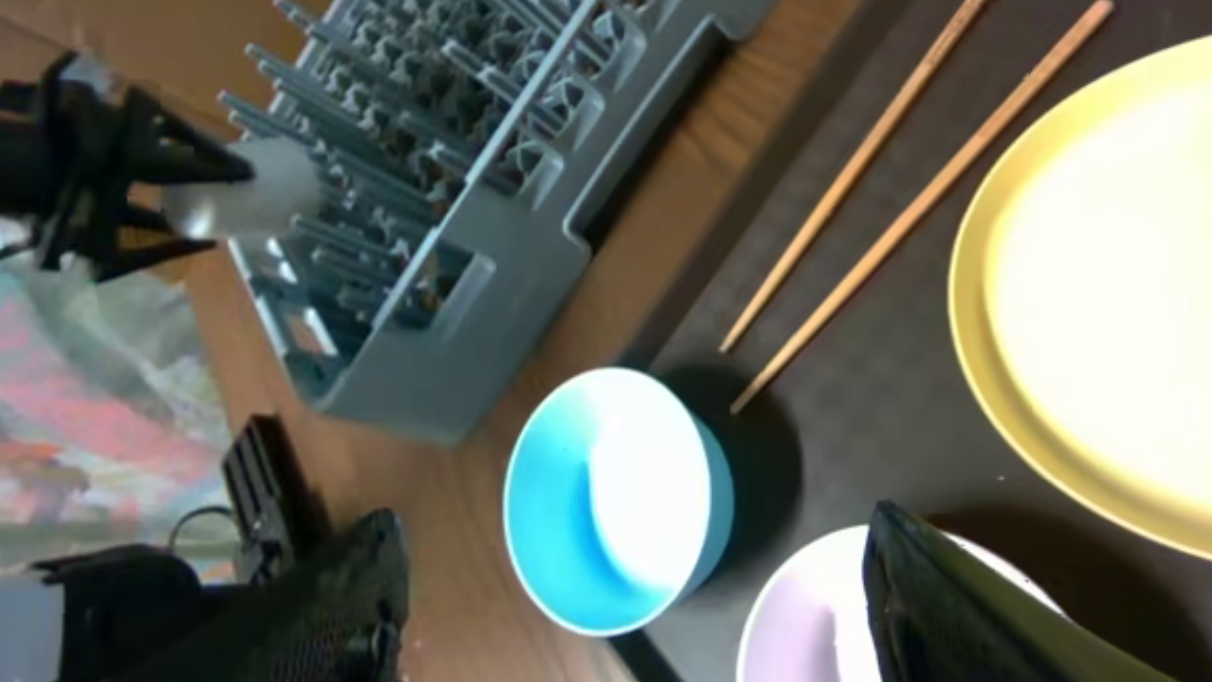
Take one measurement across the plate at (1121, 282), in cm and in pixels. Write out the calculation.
Physical span ≈ 16.9 cm
Edge pixels: (1122, 69), (1122, 524)
Span in the image = 524 − 69 = 455 px
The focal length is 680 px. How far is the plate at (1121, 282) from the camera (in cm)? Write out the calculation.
Distance from the camera = focal length × physical span ÷ span in the image = 680 × 16.9 ÷ 455 = 25.3 cm
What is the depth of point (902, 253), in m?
0.31
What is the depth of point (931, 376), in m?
0.29
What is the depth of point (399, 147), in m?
0.57
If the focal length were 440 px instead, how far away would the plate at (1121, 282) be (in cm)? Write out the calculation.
Distance from the camera = focal length × physical span ÷ span in the image = 440 × 16.9 ÷ 455 = 16.3 cm
